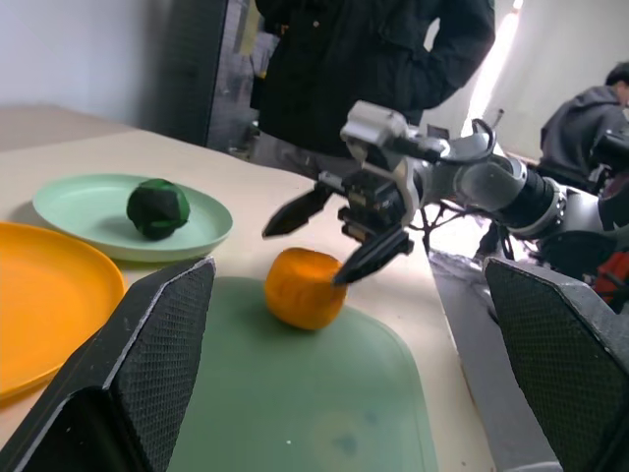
Determine whether the dark green-and-black ball is narrower than 5 inches. (Y/N)
Y

How far away from the viewer does the yellow plate sit (inches)? Just the number.
11.4

